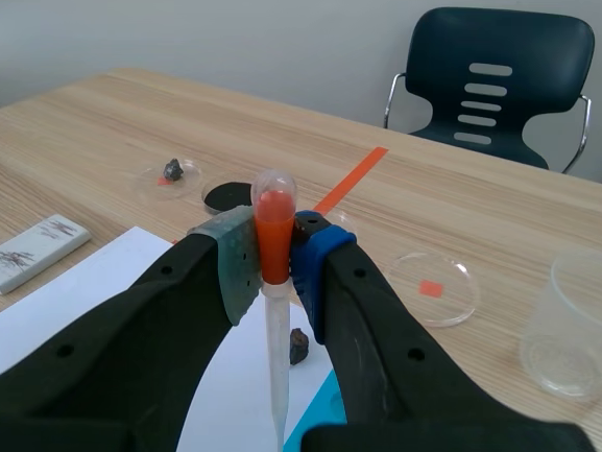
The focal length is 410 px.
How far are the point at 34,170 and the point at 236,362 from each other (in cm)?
45.3

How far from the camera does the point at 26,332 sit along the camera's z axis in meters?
0.37

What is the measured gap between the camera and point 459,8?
103.3 centimetres

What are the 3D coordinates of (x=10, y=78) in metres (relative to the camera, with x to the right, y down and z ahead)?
(-0.910, -0.462, 1.282)

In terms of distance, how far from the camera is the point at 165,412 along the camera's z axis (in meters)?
0.08

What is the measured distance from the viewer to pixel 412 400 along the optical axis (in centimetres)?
5.7

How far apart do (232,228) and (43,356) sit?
5.0 centimetres

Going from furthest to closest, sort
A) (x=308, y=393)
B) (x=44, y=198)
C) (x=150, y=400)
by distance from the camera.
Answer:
(x=44, y=198), (x=308, y=393), (x=150, y=400)

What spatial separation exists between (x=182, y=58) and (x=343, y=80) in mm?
528

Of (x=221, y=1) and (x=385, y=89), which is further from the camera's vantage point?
(x=385, y=89)

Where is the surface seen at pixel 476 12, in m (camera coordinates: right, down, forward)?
(0.455, -0.556, 1.022)

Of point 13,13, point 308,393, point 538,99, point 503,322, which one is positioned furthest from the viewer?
point 13,13

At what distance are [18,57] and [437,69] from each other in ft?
4.08

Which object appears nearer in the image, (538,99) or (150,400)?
(150,400)

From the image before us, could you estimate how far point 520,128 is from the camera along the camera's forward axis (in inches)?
45.04

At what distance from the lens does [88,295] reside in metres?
0.41

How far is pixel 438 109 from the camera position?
3.899 ft

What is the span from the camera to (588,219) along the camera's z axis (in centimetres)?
47.5

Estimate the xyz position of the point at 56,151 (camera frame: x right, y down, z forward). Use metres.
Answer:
(-0.375, -0.114, 0.630)

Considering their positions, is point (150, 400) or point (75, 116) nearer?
point (150, 400)

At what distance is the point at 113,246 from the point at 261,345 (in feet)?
0.71

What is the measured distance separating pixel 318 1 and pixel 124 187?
0.94 m

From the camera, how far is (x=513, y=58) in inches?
40.12
